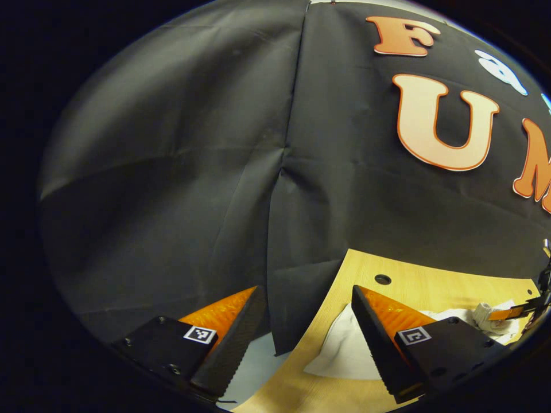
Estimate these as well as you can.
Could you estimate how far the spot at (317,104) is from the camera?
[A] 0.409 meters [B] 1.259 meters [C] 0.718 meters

A

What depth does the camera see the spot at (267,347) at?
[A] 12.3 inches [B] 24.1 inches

B

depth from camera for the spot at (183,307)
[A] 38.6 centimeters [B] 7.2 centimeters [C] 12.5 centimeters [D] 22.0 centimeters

A

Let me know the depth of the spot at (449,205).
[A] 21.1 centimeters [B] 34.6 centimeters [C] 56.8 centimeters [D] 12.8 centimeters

B

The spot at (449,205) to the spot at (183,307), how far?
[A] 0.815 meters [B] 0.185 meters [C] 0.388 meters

A

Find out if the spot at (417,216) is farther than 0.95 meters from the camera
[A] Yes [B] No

B

